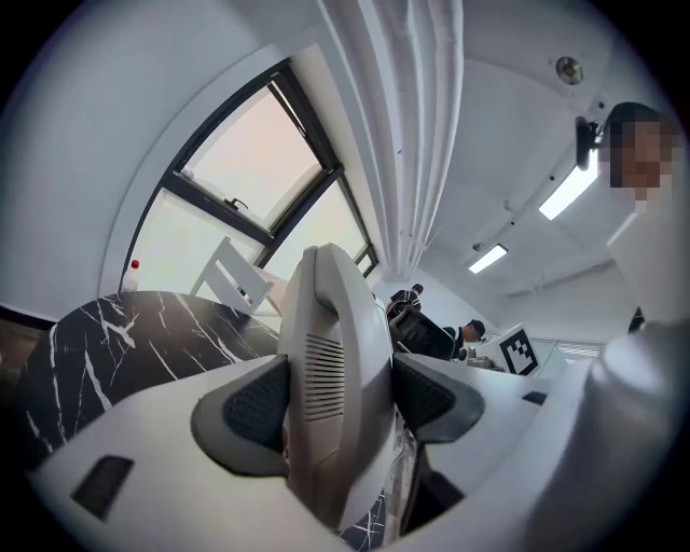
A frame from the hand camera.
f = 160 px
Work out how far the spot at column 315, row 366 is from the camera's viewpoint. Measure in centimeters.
About 8.6 centimeters
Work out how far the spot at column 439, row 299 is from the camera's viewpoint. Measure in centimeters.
About 389.2 centimeters
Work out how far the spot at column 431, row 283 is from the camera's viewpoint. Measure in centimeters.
About 401.5 centimeters
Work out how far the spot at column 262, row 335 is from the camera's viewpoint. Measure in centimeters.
About 53.5 centimeters
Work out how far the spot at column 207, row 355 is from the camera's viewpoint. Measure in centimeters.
About 30.5 centimeters
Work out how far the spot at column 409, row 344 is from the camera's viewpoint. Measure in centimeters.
About 65.5 centimeters
